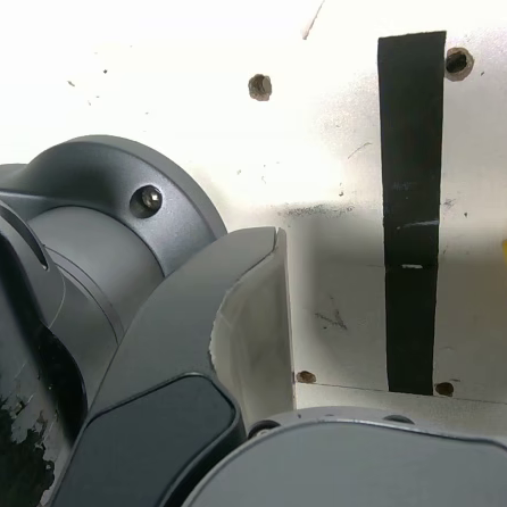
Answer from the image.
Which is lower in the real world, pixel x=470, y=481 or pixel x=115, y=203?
Pixel x=115, y=203
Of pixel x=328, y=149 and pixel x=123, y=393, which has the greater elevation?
Pixel x=123, y=393
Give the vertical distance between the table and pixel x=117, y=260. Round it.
Around 4 cm
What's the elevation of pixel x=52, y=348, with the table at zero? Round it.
Around 8 cm
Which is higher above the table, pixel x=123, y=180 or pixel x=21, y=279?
Pixel x=21, y=279
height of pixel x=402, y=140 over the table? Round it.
Around 0 cm
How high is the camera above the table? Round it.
Around 16 cm
